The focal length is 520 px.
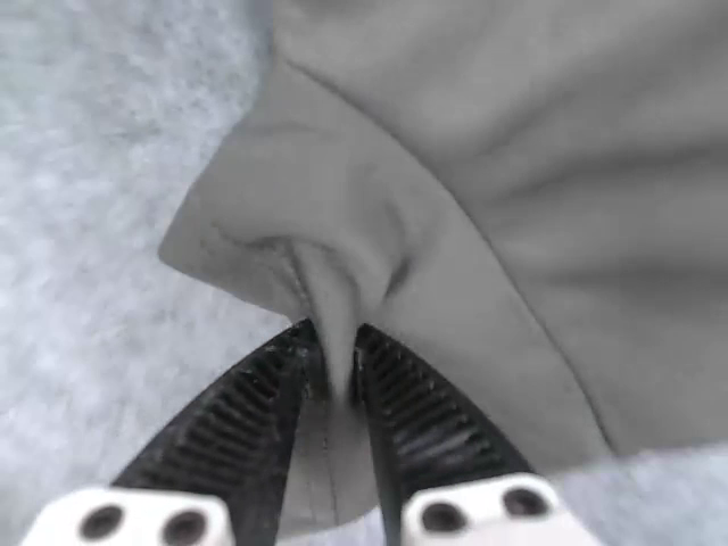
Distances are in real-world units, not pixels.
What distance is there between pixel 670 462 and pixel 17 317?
0.204m

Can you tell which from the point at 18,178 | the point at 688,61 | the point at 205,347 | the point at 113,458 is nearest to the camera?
the point at 688,61

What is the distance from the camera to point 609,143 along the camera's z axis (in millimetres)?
116

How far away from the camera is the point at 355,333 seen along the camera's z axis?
0.130 meters

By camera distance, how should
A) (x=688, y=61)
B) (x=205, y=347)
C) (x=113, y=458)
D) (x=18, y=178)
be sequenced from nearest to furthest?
(x=688, y=61) → (x=18, y=178) → (x=205, y=347) → (x=113, y=458)

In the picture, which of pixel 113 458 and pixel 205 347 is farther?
pixel 113 458

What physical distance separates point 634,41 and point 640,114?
15 millimetres

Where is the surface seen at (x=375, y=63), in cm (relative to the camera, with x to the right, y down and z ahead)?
(0.4, -4.3, 10.9)

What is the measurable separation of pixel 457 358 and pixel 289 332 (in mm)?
46

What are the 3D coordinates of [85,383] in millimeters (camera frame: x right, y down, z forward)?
(-83, 35, 158)

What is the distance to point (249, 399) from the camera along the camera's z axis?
0.329 ft

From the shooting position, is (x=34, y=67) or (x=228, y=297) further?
(x=228, y=297)

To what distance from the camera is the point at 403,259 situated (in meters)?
0.129

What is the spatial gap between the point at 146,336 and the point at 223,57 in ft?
0.265

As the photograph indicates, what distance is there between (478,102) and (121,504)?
0.098 meters

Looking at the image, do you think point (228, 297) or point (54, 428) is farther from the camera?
point (54, 428)

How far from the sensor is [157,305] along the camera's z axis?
5.65 inches

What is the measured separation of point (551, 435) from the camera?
0.147 metres

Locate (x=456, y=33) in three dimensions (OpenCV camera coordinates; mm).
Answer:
(20, -47, 105)

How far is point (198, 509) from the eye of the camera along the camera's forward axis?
7.3cm

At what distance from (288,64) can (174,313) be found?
0.245ft

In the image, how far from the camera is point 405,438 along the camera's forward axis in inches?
3.64

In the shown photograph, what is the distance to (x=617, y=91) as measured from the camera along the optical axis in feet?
0.364
